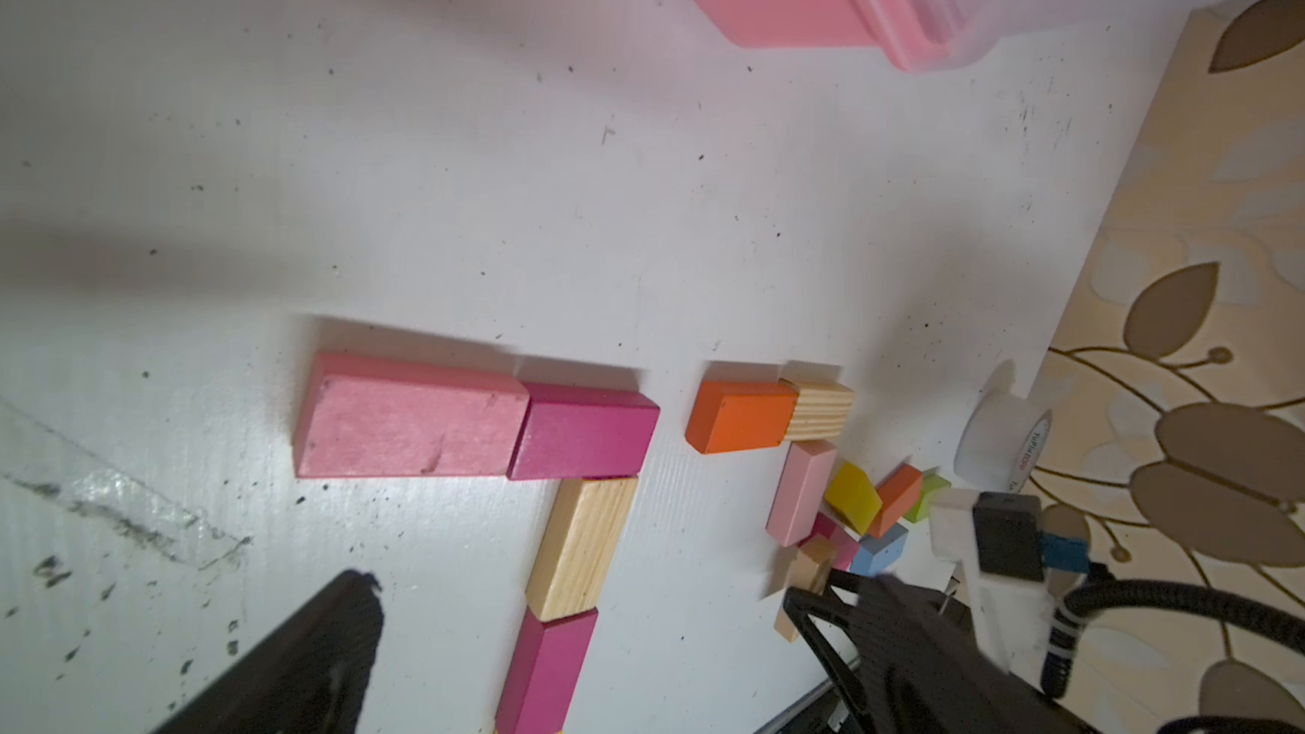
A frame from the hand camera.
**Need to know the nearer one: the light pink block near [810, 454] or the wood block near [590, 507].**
the wood block

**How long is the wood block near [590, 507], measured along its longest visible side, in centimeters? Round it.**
6 centimeters

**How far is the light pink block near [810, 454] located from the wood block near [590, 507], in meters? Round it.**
0.16 meters

